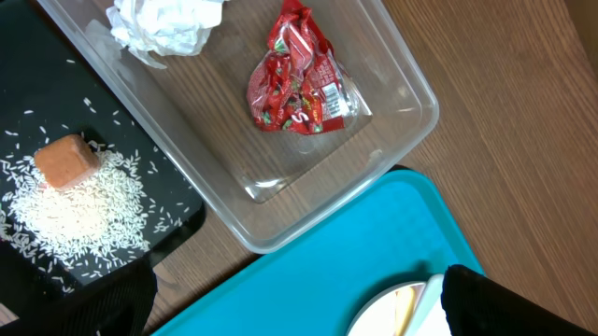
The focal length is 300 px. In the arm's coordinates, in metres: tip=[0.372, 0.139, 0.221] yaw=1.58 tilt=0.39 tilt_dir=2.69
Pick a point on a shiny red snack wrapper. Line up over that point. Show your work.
Shiny red snack wrapper: at (297, 94)
Spot straight below the gripper: (260, 176)
Offset right in the image ≈ 0.034 m
Offset up in the image ≈ 0.082 m
Image right, in the arm's axes = (cos(yaw), sin(yaw)) = (cos(1.58), sin(1.58)) = (-0.009, 1.000)
Image up, in the arm's axes = (-sin(yaw), cos(yaw)) = (-1.000, -0.009)
Move = offset right × image right + offset up × image up = 0.034 × (-0.009, 1.000) + 0.082 × (-1.000, -0.009) = (-0.082, 0.033) m
Goal = tip + move = (0.372, 0.139) + (-0.082, 0.033) = (0.290, 0.172) m
Distance to move = √((-0.082)² + 0.033²) = 0.088 m
Already lined up (within 0.02 m)? 0.088 ≥ 0.02, so no
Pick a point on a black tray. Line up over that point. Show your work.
Black tray: at (49, 83)
Spot straight below the gripper: (260, 176)
Offset right in the image ≈ -0.190 m
Offset up in the image ≈ 0.088 m
Image right, in the arm's axes = (cos(yaw), sin(yaw)) = (cos(1.58), sin(1.58)) = (-0.009, 1.000)
Image up, in the arm's axes = (-sin(yaw), cos(yaw)) = (-1.000, -0.009)
Move = offset right × image right + offset up × image up = -0.190 × (-0.009, 1.000) + 0.088 × (-1.000, -0.009) = (-0.086, -0.191) m
Goal = tip + move = (0.372, 0.139) + (-0.086, -0.191) = (0.286, -0.052) m
Distance to move = √((-0.086)² + (-0.191)²) = 0.209 m
Already lined up (within 0.02 m)? 0.209 ≥ 0.02, so no
